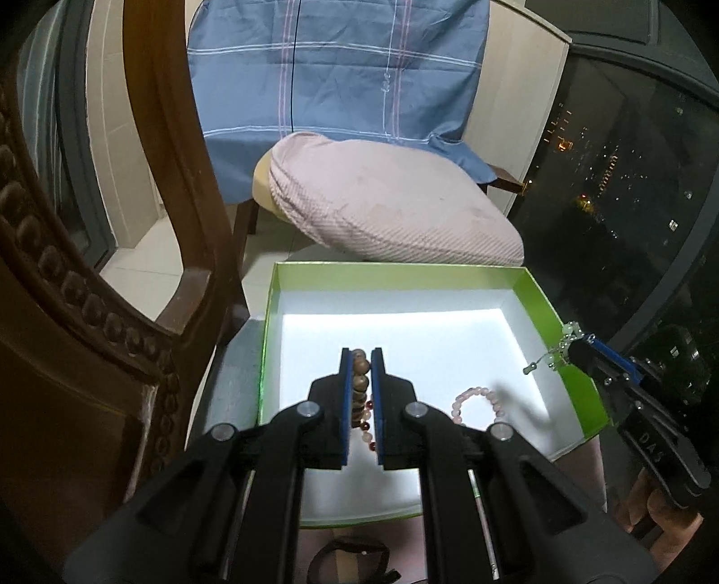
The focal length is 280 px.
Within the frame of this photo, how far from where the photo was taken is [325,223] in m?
0.300

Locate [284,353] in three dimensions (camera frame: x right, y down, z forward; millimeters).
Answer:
(-70, 58, 249)

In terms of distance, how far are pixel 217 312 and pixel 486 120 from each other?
1016mm

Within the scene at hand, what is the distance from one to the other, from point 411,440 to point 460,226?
0.957 feet

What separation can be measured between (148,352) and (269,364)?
0.299 ft

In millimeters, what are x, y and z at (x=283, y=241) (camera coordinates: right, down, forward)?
(-291, -191, 1015)

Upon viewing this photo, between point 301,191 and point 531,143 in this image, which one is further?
point 531,143

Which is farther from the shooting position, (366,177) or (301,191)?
(366,177)

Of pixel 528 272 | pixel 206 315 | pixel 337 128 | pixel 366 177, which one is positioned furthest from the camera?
pixel 337 128

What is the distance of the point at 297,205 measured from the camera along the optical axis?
0.306 meters

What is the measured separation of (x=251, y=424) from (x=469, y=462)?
0.164m

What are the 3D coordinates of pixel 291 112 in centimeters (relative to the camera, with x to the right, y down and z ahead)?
(-19.5, -50.9, 65.0)

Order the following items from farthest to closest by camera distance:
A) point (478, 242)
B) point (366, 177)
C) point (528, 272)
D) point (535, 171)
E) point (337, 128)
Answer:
1. point (535, 171)
2. point (337, 128)
3. point (366, 177)
4. point (478, 242)
5. point (528, 272)

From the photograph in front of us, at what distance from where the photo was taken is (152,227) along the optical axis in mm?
961

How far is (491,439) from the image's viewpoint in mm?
63

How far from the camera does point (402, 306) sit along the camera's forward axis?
0.292 m

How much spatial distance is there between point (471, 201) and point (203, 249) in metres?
0.368

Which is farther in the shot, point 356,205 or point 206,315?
point 356,205

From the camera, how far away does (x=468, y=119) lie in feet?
2.509

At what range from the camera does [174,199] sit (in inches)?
5.53

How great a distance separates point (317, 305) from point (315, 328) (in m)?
0.024

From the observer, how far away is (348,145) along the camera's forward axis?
0.477m

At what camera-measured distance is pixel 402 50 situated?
58.5cm
